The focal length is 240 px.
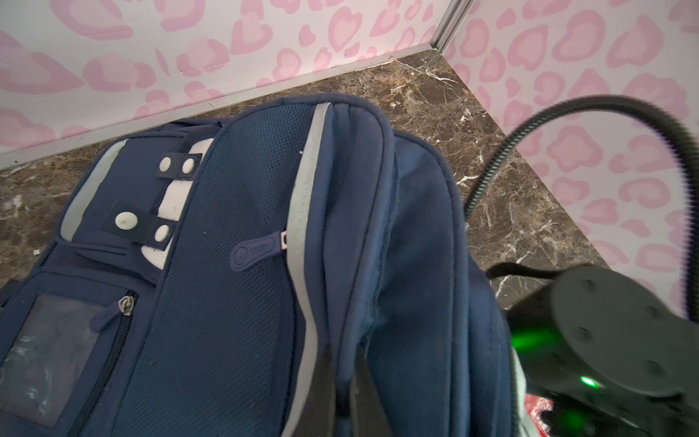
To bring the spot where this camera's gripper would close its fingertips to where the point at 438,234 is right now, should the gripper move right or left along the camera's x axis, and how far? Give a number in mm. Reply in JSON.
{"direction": "right", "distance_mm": 39}

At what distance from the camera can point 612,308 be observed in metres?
0.12

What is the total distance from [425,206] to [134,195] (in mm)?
263

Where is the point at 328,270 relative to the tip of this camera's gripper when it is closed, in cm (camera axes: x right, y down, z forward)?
(-0.4, -3.1, 0.4)

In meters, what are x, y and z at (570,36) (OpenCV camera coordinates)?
(0.416, -0.306, 0.441)

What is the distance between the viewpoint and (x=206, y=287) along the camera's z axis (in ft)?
0.43

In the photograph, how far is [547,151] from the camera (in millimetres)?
538

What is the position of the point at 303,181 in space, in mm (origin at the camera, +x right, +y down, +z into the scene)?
(-18, -16, 119)

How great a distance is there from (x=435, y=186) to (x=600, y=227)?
653mm

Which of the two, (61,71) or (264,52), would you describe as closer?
(61,71)

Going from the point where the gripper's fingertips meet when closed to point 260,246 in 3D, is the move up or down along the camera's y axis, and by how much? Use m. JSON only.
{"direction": "up", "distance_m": 0.037}

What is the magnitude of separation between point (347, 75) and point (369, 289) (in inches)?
19.47

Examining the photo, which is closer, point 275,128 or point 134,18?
point 275,128

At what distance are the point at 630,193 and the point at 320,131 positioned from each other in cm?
64.5

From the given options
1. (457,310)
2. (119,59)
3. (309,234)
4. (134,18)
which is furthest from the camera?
(119,59)

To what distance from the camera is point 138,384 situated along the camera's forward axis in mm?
129

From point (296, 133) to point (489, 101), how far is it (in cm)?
64.3

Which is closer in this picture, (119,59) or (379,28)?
(119,59)

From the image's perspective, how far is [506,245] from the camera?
1.414 ft

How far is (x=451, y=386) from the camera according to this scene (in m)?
0.08

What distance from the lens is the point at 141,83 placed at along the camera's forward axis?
346mm

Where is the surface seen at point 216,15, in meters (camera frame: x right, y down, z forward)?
(-0.167, -0.255, 0.329)

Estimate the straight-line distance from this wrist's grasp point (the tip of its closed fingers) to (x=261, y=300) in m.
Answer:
0.05

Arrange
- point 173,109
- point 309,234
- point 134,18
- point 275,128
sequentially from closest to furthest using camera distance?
point 309,234 < point 275,128 < point 134,18 < point 173,109

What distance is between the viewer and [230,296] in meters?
0.12

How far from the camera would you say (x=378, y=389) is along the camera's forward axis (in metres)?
0.09

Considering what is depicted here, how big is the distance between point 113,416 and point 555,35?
2.443 ft
